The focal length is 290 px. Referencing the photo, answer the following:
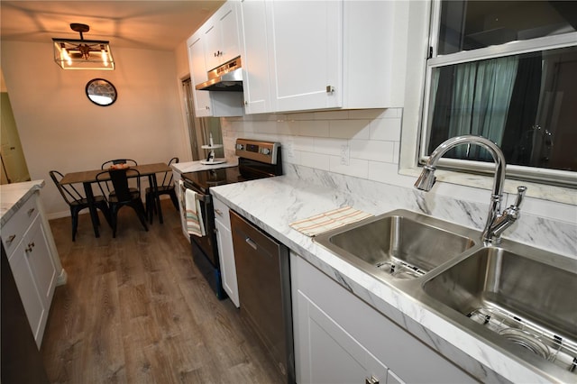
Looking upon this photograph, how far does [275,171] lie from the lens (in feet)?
7.38

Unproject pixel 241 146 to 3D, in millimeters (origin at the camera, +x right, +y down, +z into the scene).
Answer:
(-433, -417, 2654)

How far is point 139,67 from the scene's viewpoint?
457 cm

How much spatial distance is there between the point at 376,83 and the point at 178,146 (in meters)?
4.48

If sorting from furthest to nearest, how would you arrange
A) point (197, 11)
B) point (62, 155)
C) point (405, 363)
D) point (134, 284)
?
1. point (62, 155)
2. point (197, 11)
3. point (134, 284)
4. point (405, 363)

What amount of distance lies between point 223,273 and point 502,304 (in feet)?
5.42

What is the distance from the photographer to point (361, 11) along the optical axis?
1.14m

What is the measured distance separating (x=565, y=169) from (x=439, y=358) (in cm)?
83

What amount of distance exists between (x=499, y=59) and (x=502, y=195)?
56 cm

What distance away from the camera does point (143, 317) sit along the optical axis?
208 cm

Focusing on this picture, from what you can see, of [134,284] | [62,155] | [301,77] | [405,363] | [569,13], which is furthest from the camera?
[62,155]

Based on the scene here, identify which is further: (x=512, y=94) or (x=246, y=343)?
(x=246, y=343)

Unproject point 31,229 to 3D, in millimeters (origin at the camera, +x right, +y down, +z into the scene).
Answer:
(-1810, 263, 2039)

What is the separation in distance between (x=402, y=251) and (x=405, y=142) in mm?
500

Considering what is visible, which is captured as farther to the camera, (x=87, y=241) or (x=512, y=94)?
(x=87, y=241)

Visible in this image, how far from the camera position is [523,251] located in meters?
0.95

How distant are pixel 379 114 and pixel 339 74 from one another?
362 millimetres

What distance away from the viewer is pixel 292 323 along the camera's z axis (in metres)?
1.33

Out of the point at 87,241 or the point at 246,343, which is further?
the point at 87,241

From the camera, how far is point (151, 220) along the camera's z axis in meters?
3.94

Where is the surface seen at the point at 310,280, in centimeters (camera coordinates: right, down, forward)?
(9, 34, 112)

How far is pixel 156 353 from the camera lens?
5.76 feet

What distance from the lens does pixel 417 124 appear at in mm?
1372
